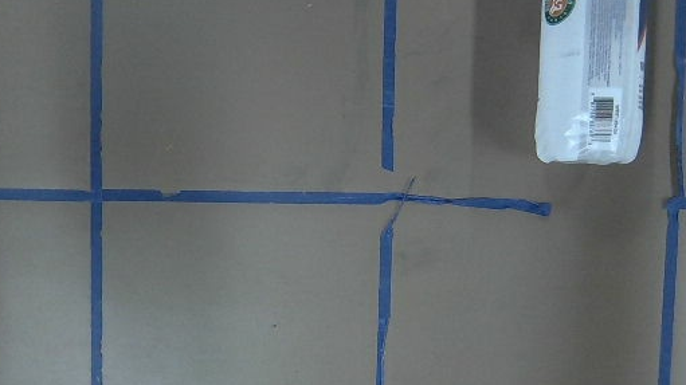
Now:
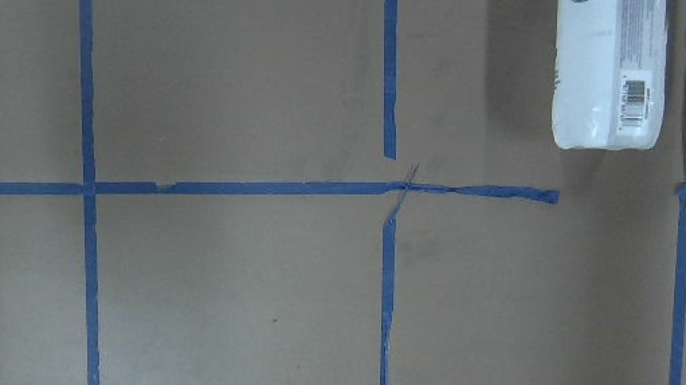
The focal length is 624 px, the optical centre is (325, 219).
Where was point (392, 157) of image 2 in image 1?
[390, 169]
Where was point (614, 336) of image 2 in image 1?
[603, 344]
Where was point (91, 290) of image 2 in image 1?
[96, 294]
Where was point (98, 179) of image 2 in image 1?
[105, 186]
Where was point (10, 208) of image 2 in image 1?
[19, 213]
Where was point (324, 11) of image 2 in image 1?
[325, 28]
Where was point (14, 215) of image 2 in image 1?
[22, 220]
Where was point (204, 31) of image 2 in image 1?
[210, 45]
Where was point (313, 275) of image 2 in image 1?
[312, 282]
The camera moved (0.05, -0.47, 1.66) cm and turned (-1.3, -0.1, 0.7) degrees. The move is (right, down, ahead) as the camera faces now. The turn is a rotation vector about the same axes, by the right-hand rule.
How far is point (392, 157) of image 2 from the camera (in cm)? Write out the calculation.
Match in image 1: (390, 169)
Lens distortion: small
Without the rotation = (390, 169) rotated by (1.3, 0.1, -0.7) degrees = (391, 154)
Shift in y = 154 - 157 = -3 px, too small to triangulate
Estimated depth ≈ 50.1 cm
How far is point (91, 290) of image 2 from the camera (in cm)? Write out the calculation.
Match in image 1: (96, 294)
Lens distortion: small
Without the rotation = (96, 294) rotated by (1.3, 0.1, -0.7) degrees = (99, 282)
Shift in x = 99 - 91 = 8 px, too small to triangulate
Estimated depth ≈ 51.3 cm
